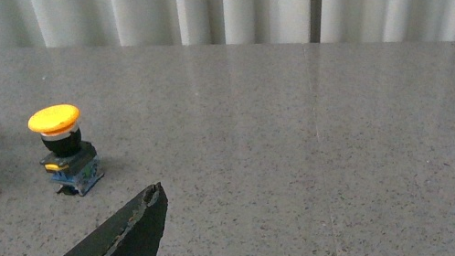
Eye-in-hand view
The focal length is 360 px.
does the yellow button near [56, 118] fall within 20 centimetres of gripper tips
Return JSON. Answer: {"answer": false}
